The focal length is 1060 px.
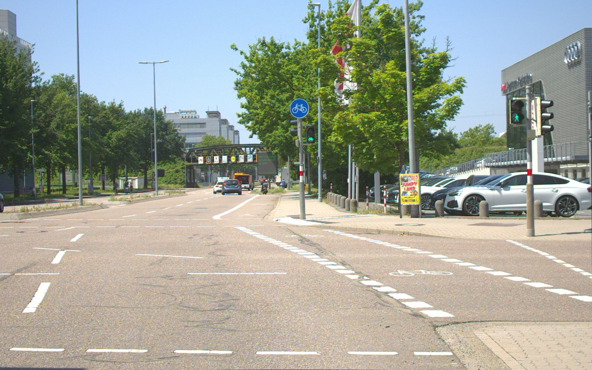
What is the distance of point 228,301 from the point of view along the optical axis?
38.9 feet

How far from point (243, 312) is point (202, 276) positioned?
395 centimetres

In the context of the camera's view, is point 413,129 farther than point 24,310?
Yes

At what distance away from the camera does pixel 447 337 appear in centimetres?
949

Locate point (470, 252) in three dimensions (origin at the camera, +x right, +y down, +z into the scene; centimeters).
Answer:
(307, 123, 1840)

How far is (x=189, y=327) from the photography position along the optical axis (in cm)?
1015

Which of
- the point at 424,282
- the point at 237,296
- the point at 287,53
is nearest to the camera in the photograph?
the point at 237,296

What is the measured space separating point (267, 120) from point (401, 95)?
35.1m

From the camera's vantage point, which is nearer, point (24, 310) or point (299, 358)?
point (299, 358)

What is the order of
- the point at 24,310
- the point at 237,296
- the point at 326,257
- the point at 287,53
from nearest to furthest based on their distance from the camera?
1. the point at 24,310
2. the point at 237,296
3. the point at 326,257
4. the point at 287,53

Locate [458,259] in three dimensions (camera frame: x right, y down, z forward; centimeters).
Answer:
(266, 125, 1709)

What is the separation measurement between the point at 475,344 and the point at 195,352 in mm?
2375

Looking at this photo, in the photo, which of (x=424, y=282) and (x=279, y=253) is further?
(x=279, y=253)

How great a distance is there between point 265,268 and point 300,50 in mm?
50794

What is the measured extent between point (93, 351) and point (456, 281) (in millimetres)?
6399

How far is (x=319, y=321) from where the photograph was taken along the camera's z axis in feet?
33.8

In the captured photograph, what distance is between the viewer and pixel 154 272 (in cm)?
1523

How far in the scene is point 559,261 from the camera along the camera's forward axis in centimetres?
1661

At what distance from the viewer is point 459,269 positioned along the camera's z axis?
15553mm

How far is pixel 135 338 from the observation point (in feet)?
31.1

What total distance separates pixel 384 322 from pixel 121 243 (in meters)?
12.7

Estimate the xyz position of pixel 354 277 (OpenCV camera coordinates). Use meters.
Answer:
(0.82, 1.30, 14.40)

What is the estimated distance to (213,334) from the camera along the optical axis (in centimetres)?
942
